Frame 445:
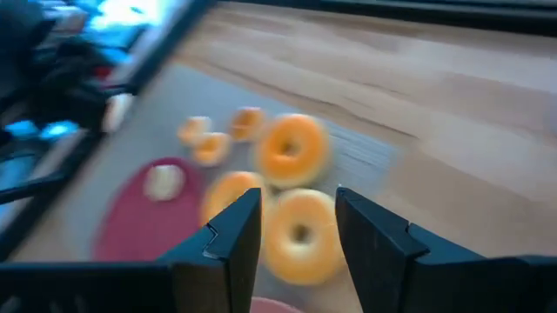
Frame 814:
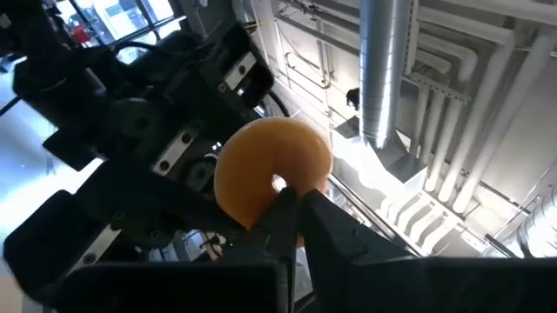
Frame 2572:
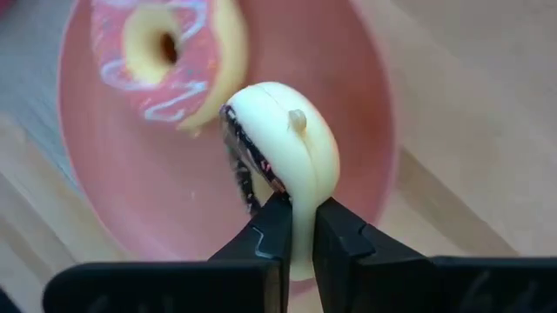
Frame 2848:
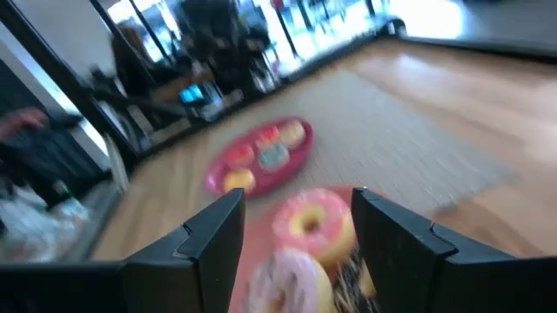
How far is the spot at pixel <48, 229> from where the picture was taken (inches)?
26.3in
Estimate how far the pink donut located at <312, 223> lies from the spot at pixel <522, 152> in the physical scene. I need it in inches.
8.5in
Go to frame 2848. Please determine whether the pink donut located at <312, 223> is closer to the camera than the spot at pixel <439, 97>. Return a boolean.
true
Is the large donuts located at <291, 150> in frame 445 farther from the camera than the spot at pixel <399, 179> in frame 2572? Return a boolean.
true
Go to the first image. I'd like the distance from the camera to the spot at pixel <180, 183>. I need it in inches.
14.7in
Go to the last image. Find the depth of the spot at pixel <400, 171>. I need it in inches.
12.8in
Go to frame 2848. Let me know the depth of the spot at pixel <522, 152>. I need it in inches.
10.7in
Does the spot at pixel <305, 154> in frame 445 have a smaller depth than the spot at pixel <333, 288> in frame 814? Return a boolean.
false
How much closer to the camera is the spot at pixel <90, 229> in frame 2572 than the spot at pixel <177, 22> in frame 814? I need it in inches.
169.2in
